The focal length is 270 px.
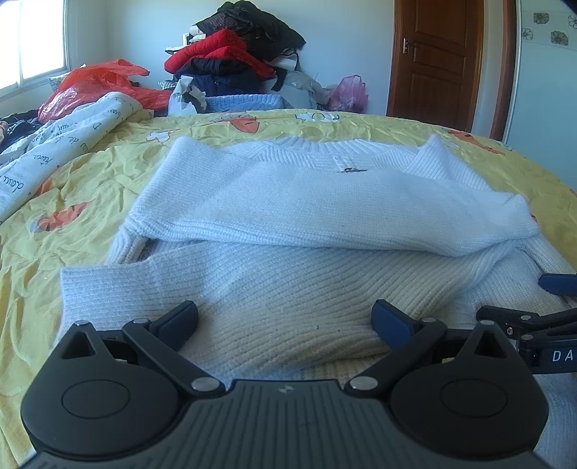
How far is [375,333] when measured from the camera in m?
0.126

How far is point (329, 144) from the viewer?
1.225 feet

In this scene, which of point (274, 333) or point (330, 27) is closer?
point (274, 333)

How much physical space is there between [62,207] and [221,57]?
54.90 inches

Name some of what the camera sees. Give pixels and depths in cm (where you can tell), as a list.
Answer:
- white knit sweater [310, 216]: 19.9 cm
- wooden door [436, 61]: 162.4 cm
- yellow bedspread [54, 253]: 18.4 cm
- pink bag [347, 92]: 171.2 cm
- red plastic bag [97, 82]: 62.0 cm
- white printed quilt [54, 151]

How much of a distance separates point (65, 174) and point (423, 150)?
508mm

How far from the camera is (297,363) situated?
0.113 m

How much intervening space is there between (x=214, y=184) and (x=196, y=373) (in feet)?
0.688

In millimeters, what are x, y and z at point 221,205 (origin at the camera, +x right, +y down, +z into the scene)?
(-51, -28, 212)

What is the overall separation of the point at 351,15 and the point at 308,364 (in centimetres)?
238.2

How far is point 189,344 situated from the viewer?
121 millimetres

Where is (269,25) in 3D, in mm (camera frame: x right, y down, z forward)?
(-104, -1486, 1424)

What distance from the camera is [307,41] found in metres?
1.722

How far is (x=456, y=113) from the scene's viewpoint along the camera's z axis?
1.877m

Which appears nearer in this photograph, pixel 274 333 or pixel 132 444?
pixel 132 444

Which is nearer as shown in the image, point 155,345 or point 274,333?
point 155,345

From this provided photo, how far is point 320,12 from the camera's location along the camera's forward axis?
1550 mm

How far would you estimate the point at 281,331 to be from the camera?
4.84 inches
